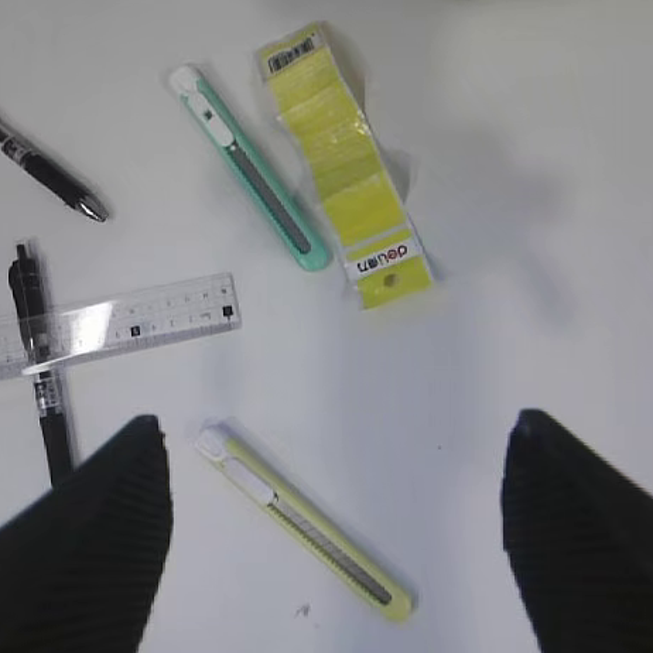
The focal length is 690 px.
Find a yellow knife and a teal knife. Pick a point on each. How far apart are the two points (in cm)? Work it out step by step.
Yellow knife: pixel (307, 523), depth ≈ 33.1 cm
Teal knife: pixel (248, 166), depth ≈ 35.0 cm
Offset in the image plane ≈ 17.7 cm
Depth offset = 35.0 - 33.1 = 1.9 cm
Straight-line distance = sqrt(offset in the image plane^2 + depth offset^2) = sqrt(17.7^2 + 1.9^2) = 17.8 cm
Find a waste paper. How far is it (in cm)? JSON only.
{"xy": [342, 173], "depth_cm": 33.7}
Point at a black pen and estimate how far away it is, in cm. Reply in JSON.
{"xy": [38, 371], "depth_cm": 37.0}
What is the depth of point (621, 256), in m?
0.316
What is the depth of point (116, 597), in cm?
9.5
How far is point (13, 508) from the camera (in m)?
0.376
